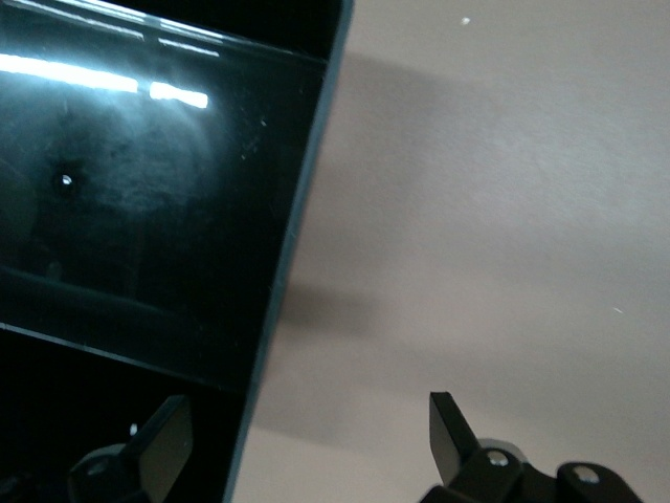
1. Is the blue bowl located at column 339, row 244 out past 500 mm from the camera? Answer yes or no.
There isn't a blue bowl in this view.
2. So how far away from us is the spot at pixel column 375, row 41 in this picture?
About 229 mm.
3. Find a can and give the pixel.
I can't spot any can.
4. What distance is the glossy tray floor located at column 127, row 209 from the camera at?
246 mm, roughly.
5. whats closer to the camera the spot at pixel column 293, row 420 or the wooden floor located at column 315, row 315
I don't see any wooden floor in this image.
